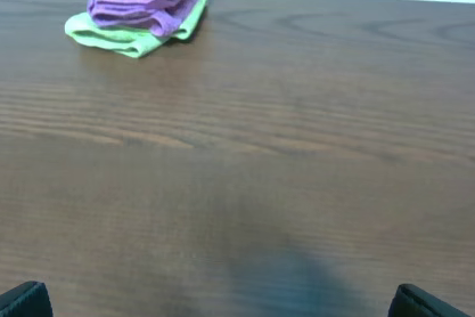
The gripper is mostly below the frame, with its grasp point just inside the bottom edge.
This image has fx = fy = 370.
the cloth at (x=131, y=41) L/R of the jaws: left
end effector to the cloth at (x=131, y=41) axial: 37 centimetres
